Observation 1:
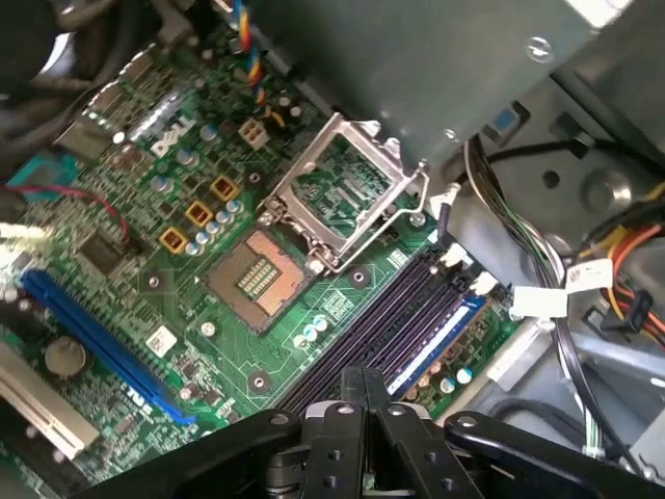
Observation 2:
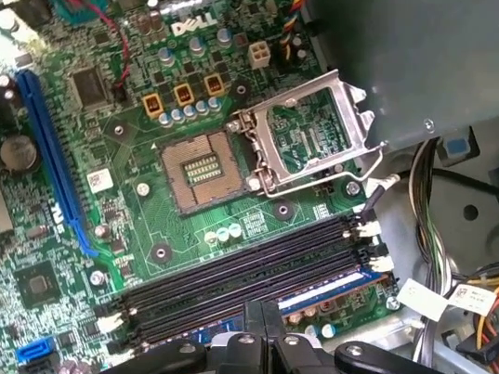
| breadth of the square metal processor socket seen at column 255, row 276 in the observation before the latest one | 4.1 centimeters. |
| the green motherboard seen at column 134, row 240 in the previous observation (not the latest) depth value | 20.7 centimeters. |
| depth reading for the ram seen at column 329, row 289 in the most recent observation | 18.7 centimeters. |
